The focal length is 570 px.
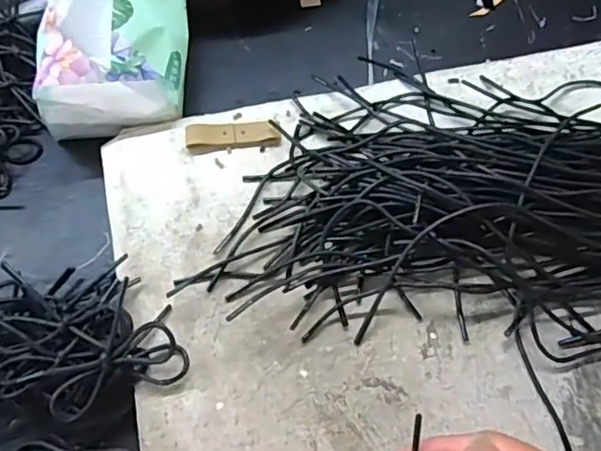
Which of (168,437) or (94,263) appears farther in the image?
(94,263)

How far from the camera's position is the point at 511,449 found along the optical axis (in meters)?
0.25

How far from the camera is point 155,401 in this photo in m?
0.31

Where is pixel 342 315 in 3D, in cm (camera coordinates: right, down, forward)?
(2.2, 4.8, 32.6)

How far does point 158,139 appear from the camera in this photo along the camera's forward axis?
368mm

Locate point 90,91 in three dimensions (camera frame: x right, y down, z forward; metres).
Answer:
(-0.131, -0.084, 0.345)

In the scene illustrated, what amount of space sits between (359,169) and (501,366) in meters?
0.13

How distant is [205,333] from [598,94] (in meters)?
0.30

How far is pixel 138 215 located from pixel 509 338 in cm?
22.3

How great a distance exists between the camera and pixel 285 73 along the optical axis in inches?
16.96

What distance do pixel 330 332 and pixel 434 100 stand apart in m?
0.17

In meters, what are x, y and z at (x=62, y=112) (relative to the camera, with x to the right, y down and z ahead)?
(-0.156, -0.074, 0.361)

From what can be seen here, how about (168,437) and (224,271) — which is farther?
(224,271)

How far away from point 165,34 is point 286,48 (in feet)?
0.37

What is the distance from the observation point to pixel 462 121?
38.0 cm

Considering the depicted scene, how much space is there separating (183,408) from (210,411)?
0.01 metres

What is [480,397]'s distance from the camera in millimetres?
315

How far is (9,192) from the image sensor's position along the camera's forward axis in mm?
382

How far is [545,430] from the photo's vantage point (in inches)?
12.20

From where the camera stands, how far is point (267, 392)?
31.1 centimetres
